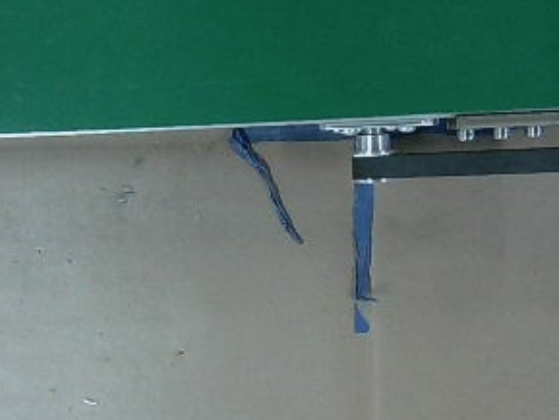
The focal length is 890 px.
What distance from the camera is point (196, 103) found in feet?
1.210

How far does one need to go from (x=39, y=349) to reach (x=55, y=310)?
22 millimetres

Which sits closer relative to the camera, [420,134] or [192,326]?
[420,134]

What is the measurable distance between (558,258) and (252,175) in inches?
6.16

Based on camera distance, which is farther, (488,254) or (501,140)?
(488,254)

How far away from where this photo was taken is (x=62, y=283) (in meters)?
0.450

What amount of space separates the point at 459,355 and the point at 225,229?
0.437 ft

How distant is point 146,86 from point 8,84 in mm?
56

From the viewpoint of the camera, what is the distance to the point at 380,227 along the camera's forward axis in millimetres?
439

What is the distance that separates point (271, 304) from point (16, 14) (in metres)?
0.178

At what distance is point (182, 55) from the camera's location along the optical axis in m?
0.369

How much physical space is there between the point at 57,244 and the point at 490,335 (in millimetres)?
220

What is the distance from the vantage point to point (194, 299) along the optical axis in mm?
447

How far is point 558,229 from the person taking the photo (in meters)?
0.435

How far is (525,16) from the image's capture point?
361 millimetres

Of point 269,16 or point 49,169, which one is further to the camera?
point 49,169

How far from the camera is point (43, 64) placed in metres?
0.372

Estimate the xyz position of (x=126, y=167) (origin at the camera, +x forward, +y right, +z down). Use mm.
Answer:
(443, -74, -21)

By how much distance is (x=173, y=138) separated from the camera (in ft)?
1.448

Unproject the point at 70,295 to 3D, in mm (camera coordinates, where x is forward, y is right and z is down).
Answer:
(450, -104, 43)

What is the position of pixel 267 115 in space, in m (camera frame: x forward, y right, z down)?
(0.367, -0.005, -0.038)
